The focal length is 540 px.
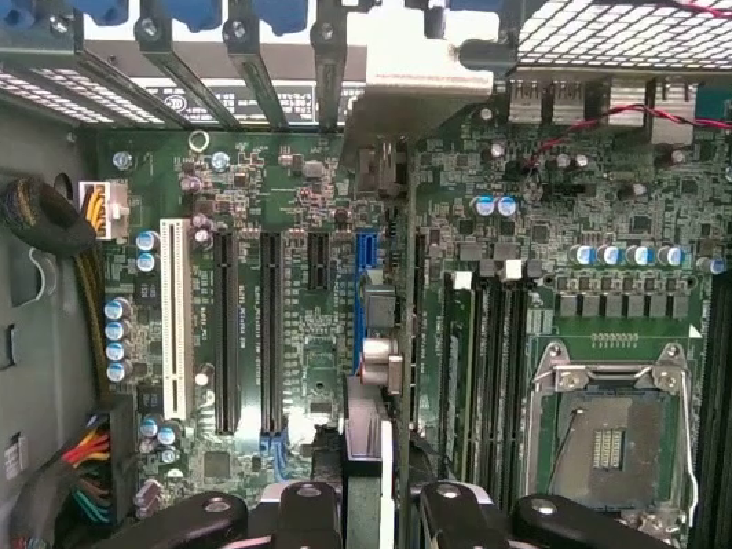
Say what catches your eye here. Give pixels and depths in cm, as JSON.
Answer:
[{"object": "gpu", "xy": [369, 482], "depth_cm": 12.8}, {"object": "bare CPU socket", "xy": [606, 427], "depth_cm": 25.4}]

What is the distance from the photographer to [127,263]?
23.2 centimetres

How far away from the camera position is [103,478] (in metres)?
0.22

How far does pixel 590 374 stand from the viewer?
249 mm

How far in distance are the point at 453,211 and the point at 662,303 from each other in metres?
0.10

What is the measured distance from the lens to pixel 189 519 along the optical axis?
94 millimetres

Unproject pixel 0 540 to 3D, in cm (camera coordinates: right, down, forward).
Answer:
(-12.0, 8.7, 16.9)

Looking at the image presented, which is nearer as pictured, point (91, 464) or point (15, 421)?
point (15, 421)

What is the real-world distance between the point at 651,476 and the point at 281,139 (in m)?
0.23

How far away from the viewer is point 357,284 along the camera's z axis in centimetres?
23.7

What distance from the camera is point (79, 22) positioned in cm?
12.1

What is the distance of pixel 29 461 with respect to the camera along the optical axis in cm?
18.8

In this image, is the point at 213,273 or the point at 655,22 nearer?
the point at 655,22

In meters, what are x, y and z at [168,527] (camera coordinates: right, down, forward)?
(-0.034, 0.044, 0.091)

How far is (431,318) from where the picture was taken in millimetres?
243

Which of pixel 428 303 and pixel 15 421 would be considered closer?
pixel 15 421

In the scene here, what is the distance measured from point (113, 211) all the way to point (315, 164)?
8.5cm

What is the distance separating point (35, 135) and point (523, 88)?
186 mm
